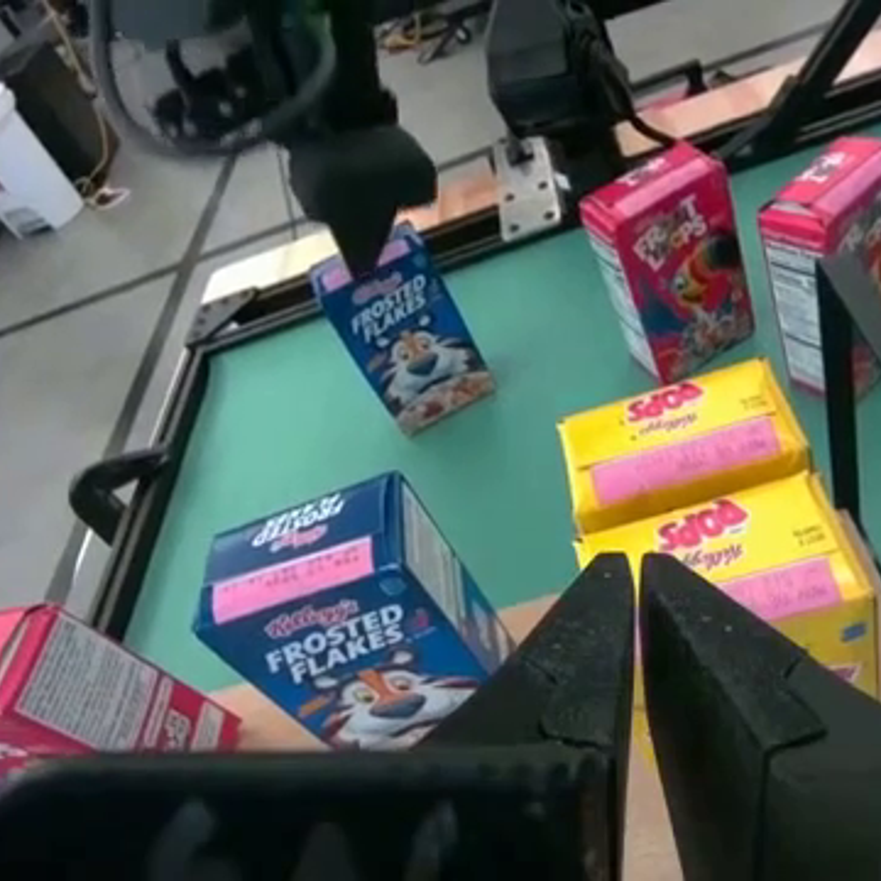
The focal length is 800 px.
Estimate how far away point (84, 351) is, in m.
2.703
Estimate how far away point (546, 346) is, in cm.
55.1
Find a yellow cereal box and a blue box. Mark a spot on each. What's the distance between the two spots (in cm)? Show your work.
Yellow cereal box: pixel (698, 439), depth ≈ 23.2 cm
Blue box: pixel (346, 615), depth ≈ 25.3 cm
Gap across the image ≈ 12.2 cm
Depth gap = 25.3 − 23.2 = 2.1 cm
Total distance = √(gap across the image² + depth gap²) = √(12.2² + 2.1²) = 12.4 cm
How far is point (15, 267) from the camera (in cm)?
340.0
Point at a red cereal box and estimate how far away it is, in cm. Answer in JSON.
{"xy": [845, 209], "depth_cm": 36.3}
